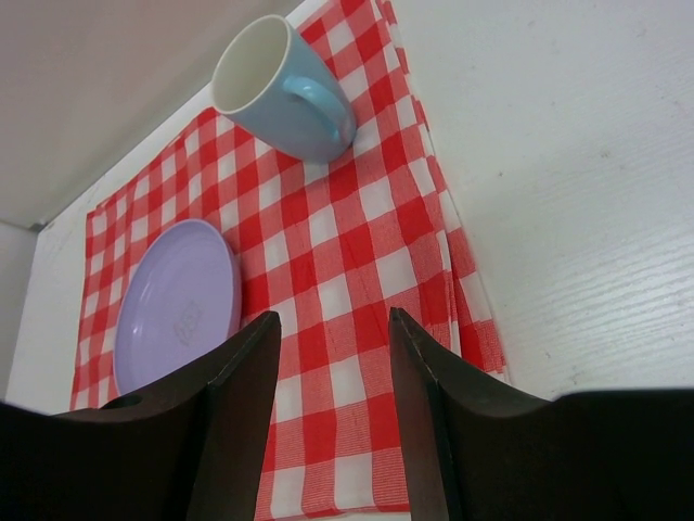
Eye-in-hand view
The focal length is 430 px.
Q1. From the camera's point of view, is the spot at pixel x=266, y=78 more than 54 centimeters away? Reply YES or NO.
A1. NO

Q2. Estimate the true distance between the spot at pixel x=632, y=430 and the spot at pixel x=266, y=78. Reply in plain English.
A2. approx 36.1 centimeters

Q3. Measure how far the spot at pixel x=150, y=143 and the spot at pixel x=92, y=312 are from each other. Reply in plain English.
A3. 24.8 centimeters or so.

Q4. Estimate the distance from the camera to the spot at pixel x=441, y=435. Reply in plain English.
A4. The spot at pixel x=441, y=435 sits about 6.9 centimeters away.

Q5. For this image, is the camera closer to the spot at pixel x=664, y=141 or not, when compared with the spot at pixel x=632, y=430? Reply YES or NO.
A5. NO

